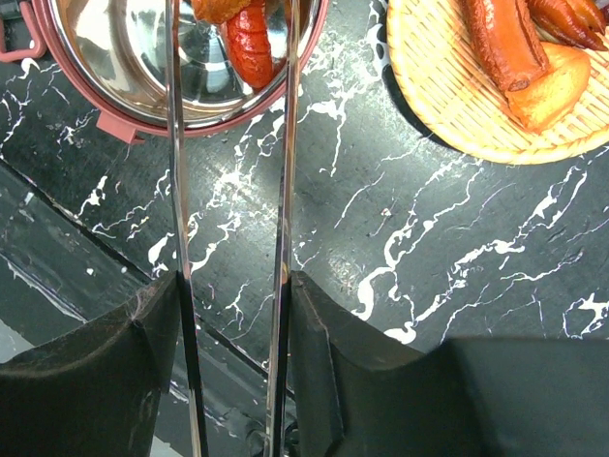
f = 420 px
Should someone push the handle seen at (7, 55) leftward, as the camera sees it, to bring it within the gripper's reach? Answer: No
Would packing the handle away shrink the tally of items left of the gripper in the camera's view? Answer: Yes
